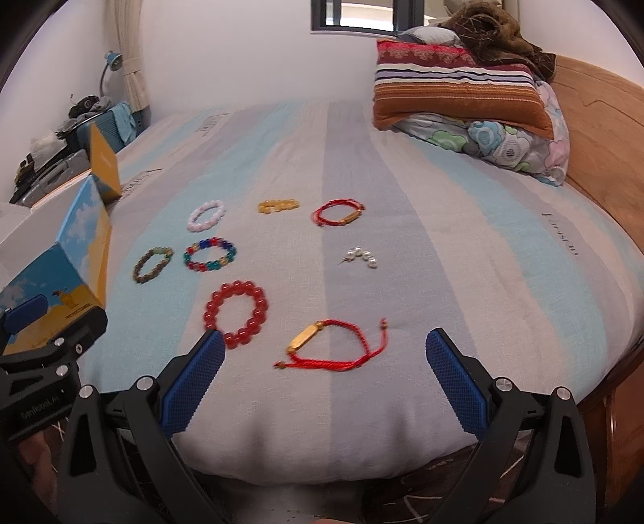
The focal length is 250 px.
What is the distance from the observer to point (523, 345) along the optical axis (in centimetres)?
19.7

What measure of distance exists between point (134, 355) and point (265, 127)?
0.849m

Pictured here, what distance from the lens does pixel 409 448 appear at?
14.5 cm

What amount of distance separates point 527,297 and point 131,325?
484 mm

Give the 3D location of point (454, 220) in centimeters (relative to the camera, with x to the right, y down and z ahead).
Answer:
(20.3, -6.8, 36.0)

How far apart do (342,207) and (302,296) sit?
0.172m

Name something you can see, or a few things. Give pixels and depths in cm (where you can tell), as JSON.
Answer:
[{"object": "red bead bracelet", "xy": [236, 313]}, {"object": "wooden headboard", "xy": [596, 161]}, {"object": "gold bar", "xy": [305, 337], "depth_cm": 21.3}]

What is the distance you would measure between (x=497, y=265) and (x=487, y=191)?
275mm

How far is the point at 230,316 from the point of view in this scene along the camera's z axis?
22.9cm

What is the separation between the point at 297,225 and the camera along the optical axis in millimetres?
334

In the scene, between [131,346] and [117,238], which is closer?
[131,346]

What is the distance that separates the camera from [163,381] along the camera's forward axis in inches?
2.53

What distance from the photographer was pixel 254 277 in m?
0.266

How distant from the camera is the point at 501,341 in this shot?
0.673 feet

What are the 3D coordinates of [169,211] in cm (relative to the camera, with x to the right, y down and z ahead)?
(-28.3, -9.2, 37.0)

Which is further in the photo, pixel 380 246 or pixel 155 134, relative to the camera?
pixel 155 134

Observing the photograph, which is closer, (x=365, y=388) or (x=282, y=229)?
(x=365, y=388)

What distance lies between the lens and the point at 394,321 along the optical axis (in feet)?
0.752
